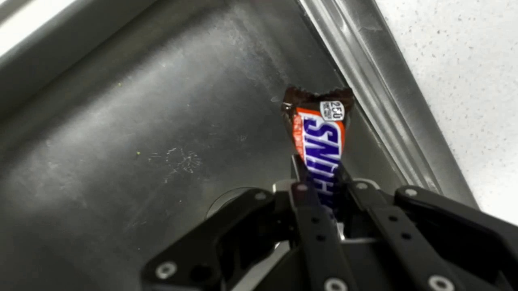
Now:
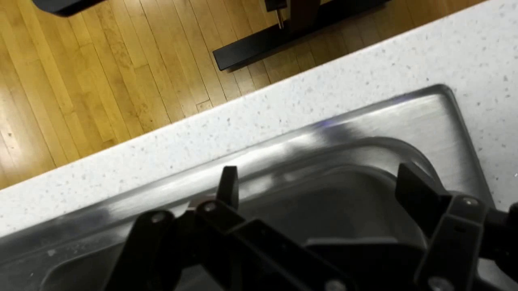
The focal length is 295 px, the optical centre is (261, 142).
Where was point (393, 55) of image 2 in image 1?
out of view
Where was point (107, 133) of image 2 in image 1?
out of view
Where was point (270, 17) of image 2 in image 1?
out of view
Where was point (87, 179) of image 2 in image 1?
out of view
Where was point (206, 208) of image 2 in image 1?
on the gripper
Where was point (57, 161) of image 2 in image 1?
out of view
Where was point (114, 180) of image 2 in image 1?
out of view
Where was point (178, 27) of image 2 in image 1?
out of view
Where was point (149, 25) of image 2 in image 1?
out of view
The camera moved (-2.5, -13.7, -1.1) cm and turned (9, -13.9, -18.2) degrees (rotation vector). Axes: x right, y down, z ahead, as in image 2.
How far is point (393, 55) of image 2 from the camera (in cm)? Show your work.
In image 1: out of view, so can't triangulate
Depth ≈ 21.7 cm
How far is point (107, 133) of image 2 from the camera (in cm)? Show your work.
In image 1: out of view, so can't triangulate
Depth ≈ 118.5 cm
